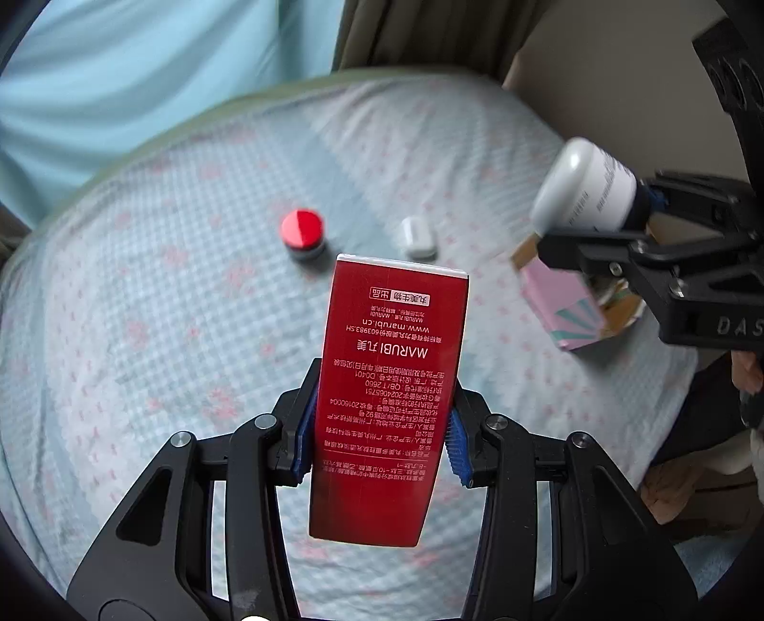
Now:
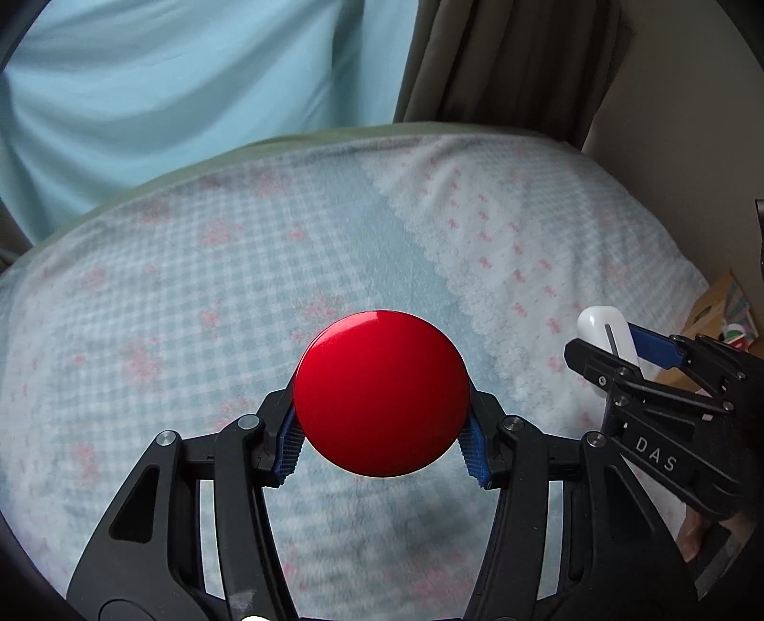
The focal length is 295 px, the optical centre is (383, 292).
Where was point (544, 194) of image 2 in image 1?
[444, 120]
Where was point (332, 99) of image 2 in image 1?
[280, 54]
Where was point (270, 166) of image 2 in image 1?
[239, 121]
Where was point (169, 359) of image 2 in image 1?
[194, 249]
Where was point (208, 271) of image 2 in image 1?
[210, 195]
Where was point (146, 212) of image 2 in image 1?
[152, 168]
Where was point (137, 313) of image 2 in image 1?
[165, 230]
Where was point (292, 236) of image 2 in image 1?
[260, 167]
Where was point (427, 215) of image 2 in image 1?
[346, 143]
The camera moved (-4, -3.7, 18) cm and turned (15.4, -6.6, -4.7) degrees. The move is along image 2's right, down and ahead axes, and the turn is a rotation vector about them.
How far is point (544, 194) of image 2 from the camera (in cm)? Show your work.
Match in image 1: (444, 120)
Lens distortion: too large to triangulate
Depth ≈ 38.3 cm
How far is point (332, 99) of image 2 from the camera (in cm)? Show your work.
Match in image 1: (280, 54)
Lens distortion: too large to triangulate
Depth ≈ 60.3 cm
